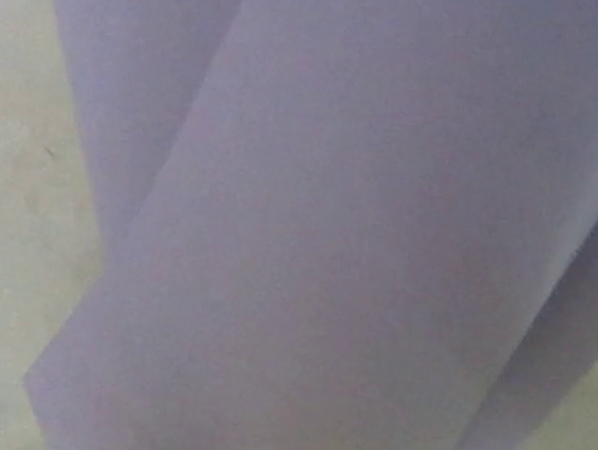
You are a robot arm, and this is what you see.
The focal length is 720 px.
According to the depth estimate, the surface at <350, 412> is 8.4 centimeters from the camera.
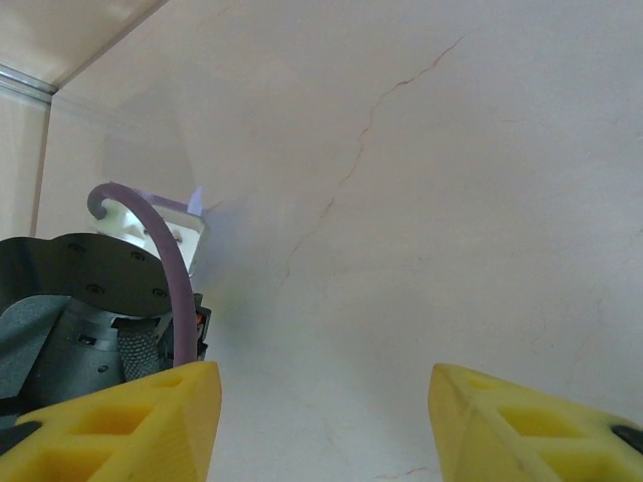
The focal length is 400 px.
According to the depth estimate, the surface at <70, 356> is 15.1 centimeters from the camera.
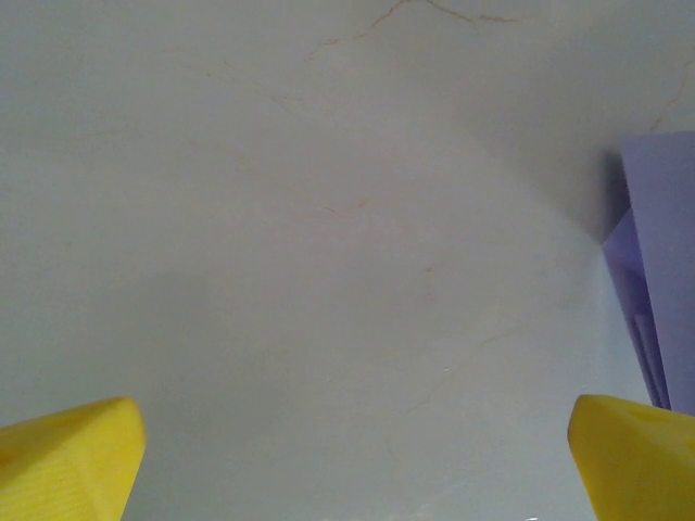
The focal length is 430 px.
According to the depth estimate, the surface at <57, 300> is 13.6 centimeters from the camera.
